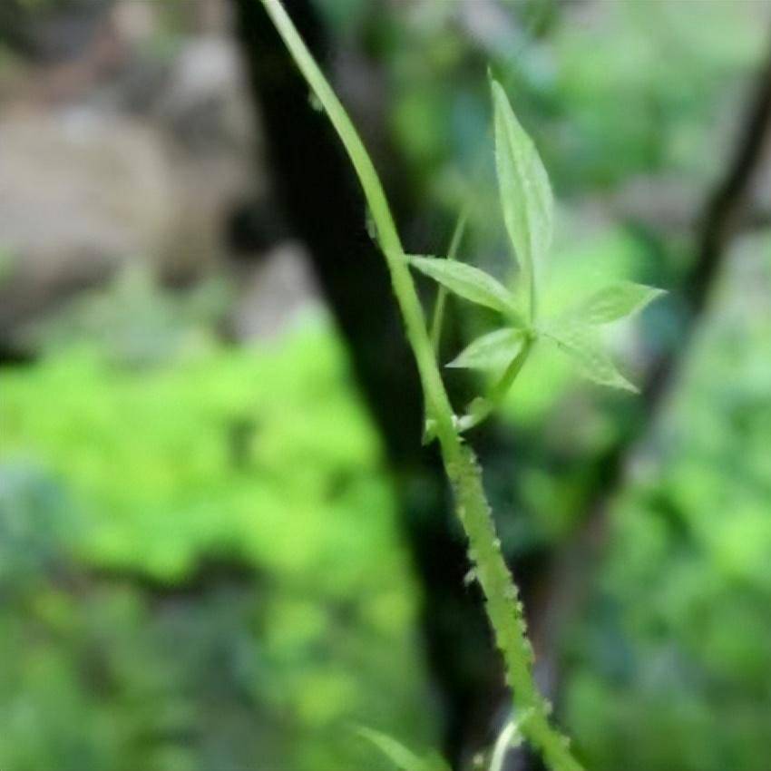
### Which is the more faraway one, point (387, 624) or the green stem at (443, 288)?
point (387, 624)

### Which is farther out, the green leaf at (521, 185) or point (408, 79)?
point (408, 79)

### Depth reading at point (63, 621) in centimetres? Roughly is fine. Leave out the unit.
119

